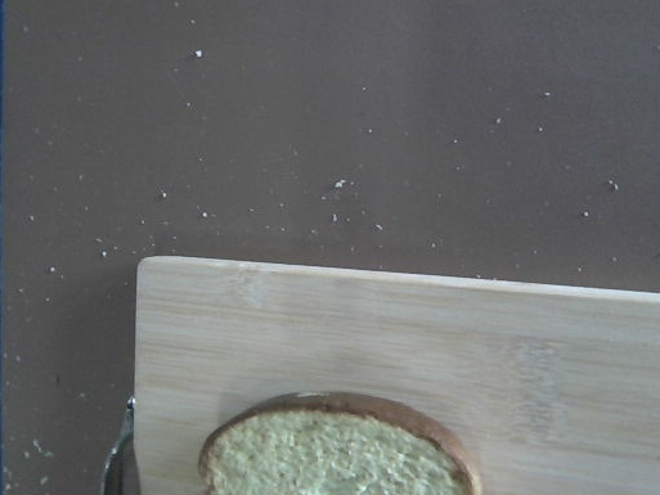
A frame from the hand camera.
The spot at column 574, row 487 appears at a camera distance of 0.206m.
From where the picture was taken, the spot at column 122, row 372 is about 0.278m away.
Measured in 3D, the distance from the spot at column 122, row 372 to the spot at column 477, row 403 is 0.161m.
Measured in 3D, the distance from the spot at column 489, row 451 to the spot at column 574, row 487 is 0.031m.
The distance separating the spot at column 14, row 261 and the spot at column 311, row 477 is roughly 0.180m.
